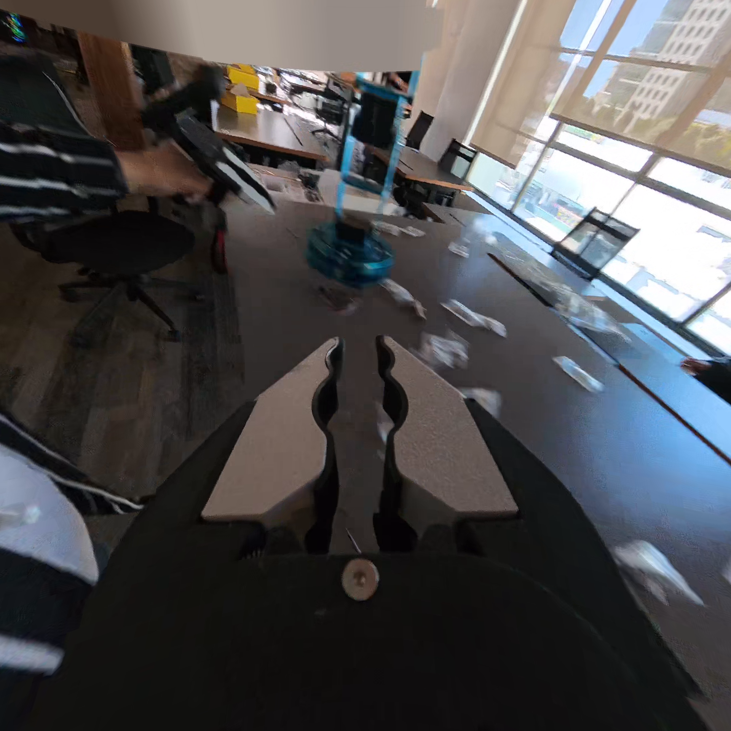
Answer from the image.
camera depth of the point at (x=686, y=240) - 2.714 metres
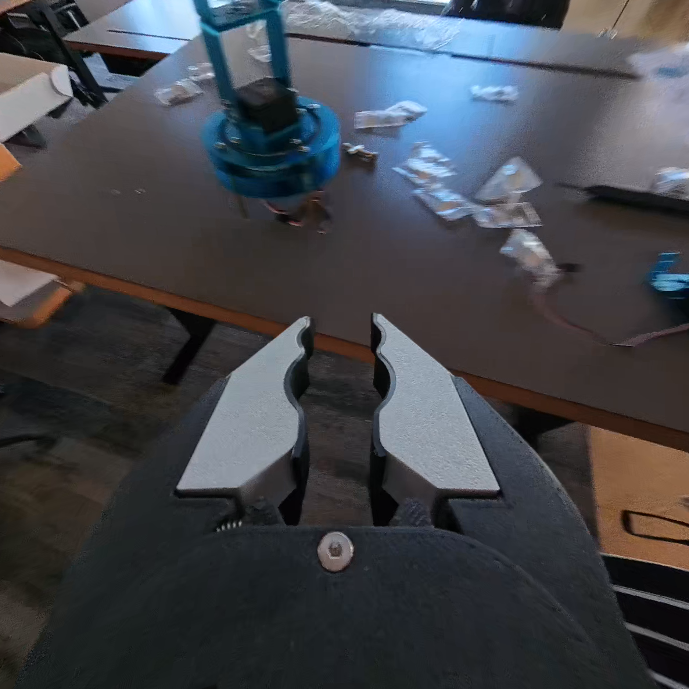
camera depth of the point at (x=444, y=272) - 0.282 metres
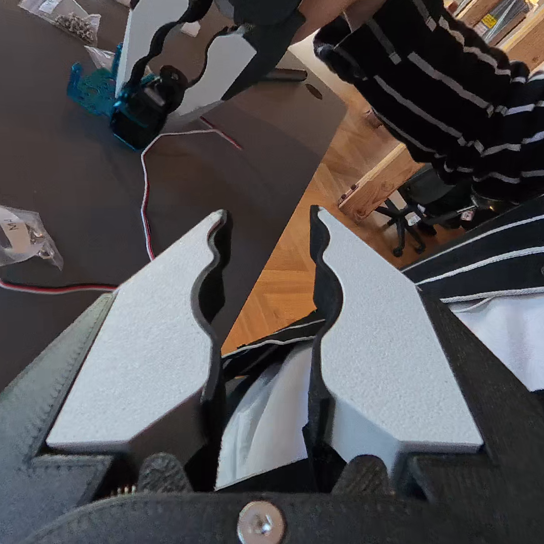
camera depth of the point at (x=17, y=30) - 0.288 metres
